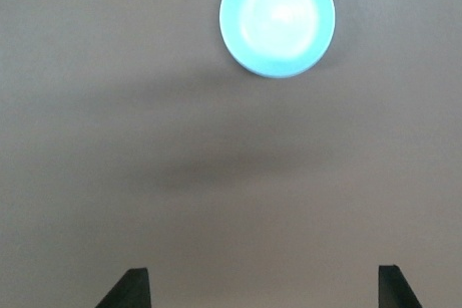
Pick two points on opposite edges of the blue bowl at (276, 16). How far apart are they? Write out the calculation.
Physical size ≈ 12.7 cm
Edge pixels: (218, 17), (335, 17)
Size in pixels = 335 − 218 = 117 px
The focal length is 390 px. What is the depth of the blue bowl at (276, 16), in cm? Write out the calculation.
Depth = focal length × physical size / size in pixels = 390 × 12.7 / 117 = 42.3 cm
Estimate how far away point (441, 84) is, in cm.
46.1
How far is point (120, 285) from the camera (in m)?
0.133
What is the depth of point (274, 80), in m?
0.462
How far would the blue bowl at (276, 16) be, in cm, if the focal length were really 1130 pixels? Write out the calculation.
Depth = focal length × physical size / size in pixels = 1130 × 12.7 / 117 = 122.7 cm
